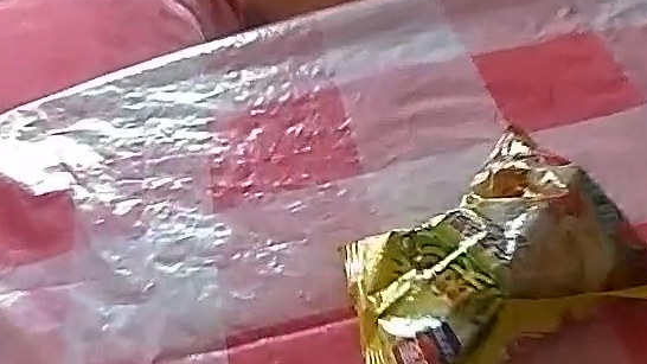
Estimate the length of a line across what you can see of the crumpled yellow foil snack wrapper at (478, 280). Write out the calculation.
Real size ≈ 8.3 cm
Edge pixels: (360, 348), (614, 203)
Size in pixels = √((614 − 360)² + (348 − 203)²) = 292 px
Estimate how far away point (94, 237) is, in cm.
24.9
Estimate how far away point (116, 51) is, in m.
0.52
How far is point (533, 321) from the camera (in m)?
0.20
